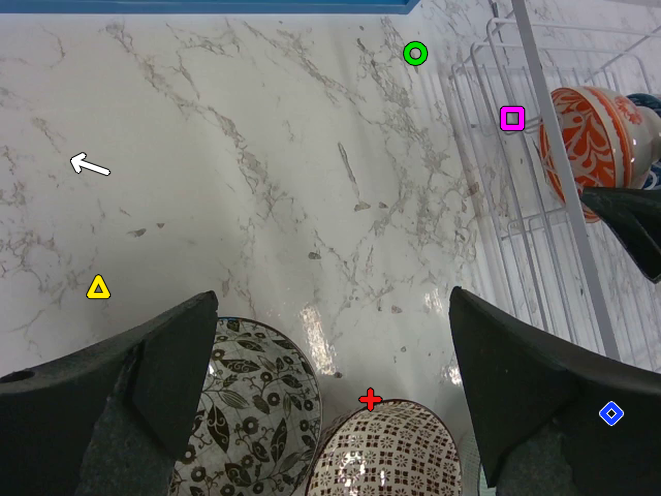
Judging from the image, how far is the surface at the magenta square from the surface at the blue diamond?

Around 44.2 cm.

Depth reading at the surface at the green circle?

Around 39.6 cm.

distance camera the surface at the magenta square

Around 44.1 cm.

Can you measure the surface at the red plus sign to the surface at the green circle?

Around 32.5 cm.

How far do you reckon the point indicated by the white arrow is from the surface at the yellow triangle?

Around 8.3 cm.

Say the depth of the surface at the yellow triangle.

Around 25.4 cm.

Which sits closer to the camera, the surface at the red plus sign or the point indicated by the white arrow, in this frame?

The point indicated by the white arrow.

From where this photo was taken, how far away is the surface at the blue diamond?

Around 6.1 cm.

